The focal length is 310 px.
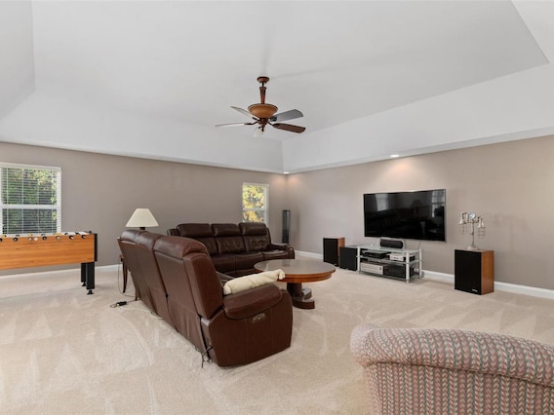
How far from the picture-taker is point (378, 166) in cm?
685

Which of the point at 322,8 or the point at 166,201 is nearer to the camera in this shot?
the point at 322,8

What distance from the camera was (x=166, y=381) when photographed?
225 centimetres

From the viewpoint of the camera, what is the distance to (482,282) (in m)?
4.76

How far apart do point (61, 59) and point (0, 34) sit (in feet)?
2.12

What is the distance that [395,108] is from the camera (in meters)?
5.51

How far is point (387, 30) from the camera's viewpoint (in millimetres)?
3144

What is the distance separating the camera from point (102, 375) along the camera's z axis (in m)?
2.31

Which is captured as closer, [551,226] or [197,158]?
[551,226]

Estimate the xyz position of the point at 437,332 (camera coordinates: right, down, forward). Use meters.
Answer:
(0.53, 0.41, 1.03)

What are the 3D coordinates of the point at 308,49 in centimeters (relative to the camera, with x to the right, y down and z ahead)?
(35, -179, 349)

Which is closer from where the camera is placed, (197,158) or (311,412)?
(311,412)

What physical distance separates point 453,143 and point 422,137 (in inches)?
18.8

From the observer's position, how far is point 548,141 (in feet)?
15.2

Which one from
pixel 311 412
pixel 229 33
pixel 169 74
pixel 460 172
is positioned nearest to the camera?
pixel 311 412

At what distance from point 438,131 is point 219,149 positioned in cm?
441

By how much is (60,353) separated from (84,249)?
2080mm

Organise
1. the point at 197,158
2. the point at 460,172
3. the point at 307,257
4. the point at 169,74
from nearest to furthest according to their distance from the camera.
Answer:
the point at 169,74
the point at 460,172
the point at 197,158
the point at 307,257

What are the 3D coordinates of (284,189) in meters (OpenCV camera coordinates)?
(0.21, -0.54, 9.27)

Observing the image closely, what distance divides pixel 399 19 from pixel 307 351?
3219mm

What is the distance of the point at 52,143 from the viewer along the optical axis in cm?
530

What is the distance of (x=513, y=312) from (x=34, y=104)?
24.7 feet

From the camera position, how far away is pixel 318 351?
2.77 m
